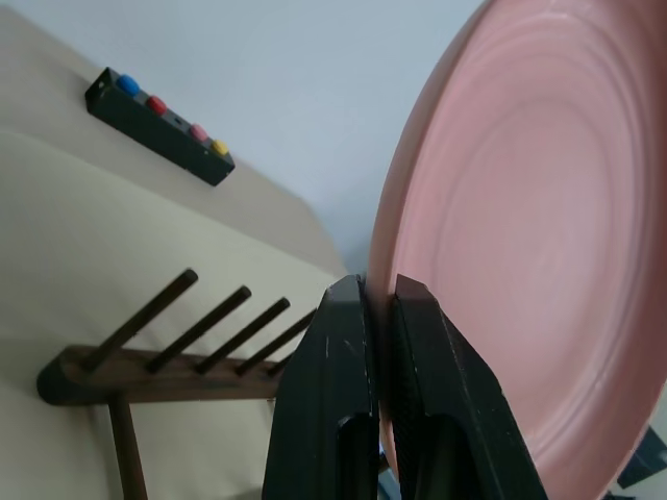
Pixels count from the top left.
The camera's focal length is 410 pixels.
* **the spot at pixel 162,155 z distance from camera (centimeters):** 48.7
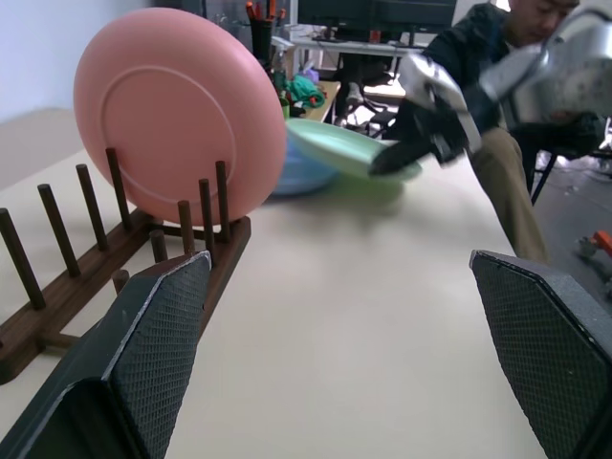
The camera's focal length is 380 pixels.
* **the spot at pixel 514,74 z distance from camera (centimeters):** 38.3
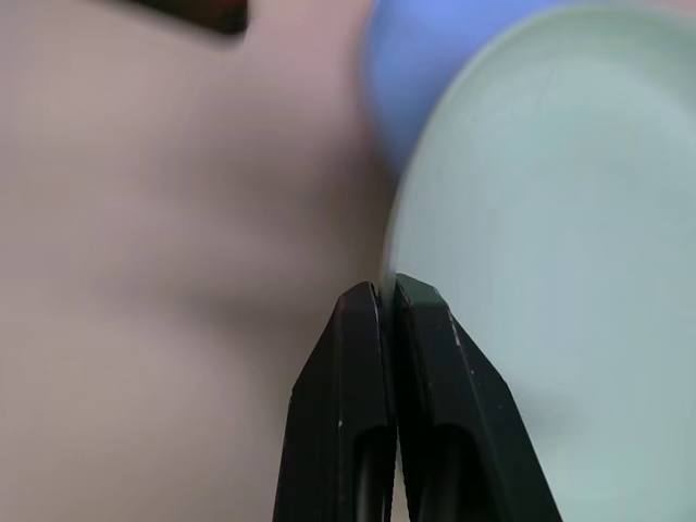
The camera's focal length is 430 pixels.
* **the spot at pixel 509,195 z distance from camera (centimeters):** 12.9
